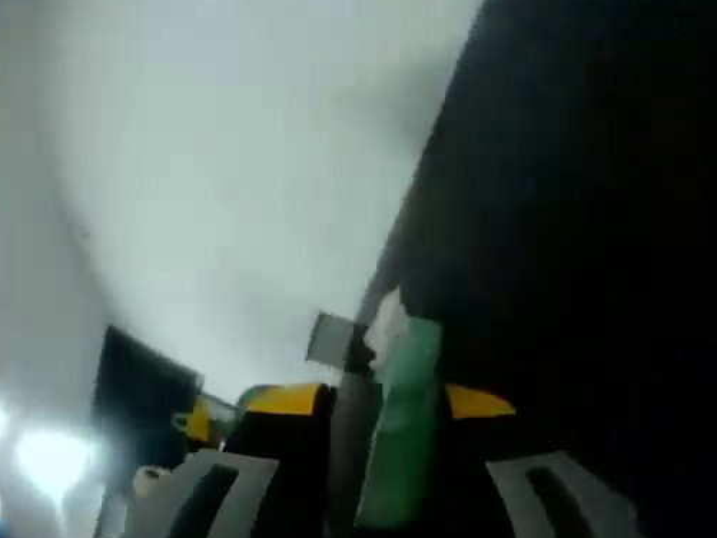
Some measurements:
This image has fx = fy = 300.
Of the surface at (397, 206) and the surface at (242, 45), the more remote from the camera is the surface at (397, 206).
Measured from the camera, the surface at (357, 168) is 28 inches away.
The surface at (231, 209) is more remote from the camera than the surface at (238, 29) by 15 inches.
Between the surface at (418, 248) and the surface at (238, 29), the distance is 25 inches.
